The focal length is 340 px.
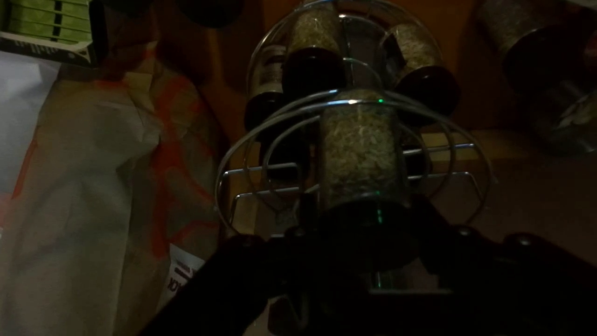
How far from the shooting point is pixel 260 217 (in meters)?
0.345

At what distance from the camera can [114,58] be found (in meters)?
0.317

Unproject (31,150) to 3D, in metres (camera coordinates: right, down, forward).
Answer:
(-0.192, -0.014, 0.246)

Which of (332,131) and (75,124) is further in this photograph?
(75,124)

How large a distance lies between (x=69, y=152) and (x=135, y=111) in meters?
0.061

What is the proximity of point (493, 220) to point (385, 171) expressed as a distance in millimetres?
247

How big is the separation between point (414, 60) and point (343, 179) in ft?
0.449

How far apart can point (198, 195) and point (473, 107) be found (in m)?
0.304

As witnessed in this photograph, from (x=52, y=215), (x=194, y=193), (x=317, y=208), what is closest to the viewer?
(x=317, y=208)

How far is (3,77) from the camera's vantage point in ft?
1.002

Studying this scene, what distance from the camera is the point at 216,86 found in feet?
1.200

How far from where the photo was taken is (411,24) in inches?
11.72

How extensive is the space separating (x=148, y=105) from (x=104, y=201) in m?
0.106

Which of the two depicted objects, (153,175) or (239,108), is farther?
(239,108)

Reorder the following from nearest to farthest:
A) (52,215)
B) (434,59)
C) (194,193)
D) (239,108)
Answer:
(52,215)
(434,59)
(194,193)
(239,108)

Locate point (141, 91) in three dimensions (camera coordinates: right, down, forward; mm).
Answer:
(-138, -69, 299)

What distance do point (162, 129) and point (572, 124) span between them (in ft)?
1.328

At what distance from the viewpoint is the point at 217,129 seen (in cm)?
37.9

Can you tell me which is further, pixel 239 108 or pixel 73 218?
pixel 239 108

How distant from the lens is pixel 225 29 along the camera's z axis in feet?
1.049

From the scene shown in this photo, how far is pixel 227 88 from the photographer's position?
36.8cm

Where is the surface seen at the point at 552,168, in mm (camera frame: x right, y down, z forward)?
(269, -1, 365)

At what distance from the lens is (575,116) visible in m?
0.349
